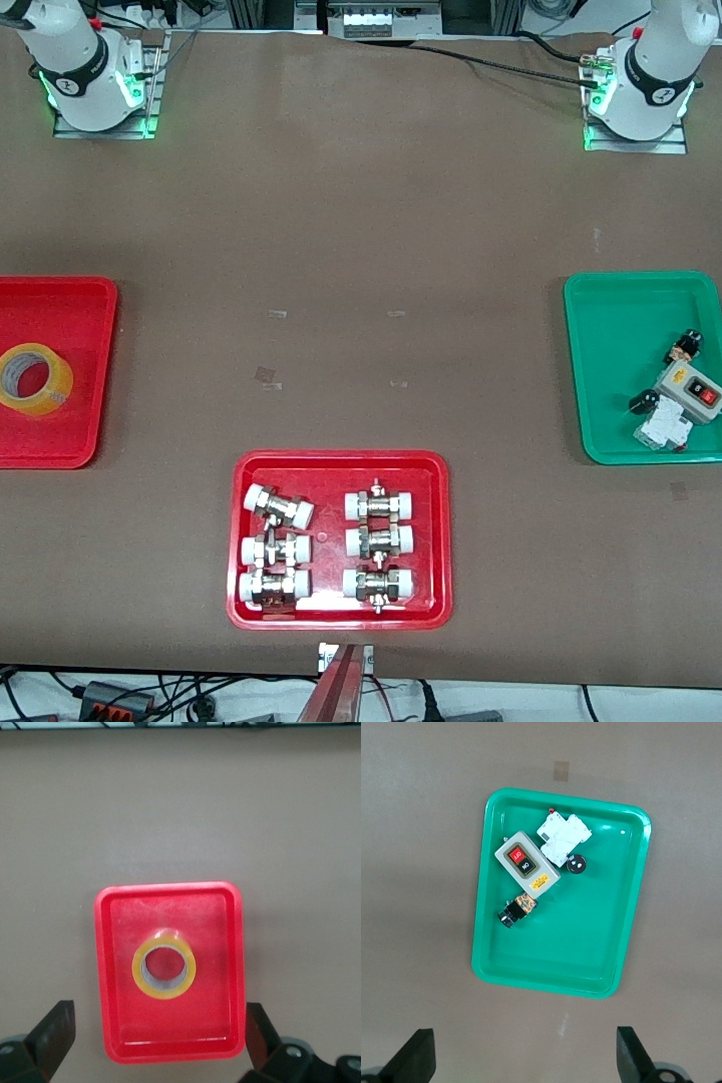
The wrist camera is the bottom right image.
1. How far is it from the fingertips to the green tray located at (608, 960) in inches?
16.1 inches
